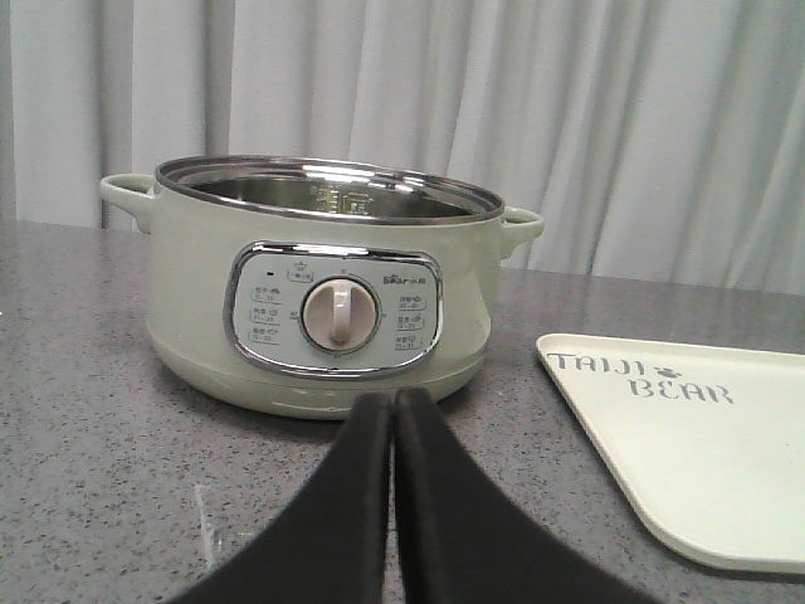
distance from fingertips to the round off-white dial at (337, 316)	0.20 meters
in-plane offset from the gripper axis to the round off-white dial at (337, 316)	0.02 meters left; 0.06 meters down
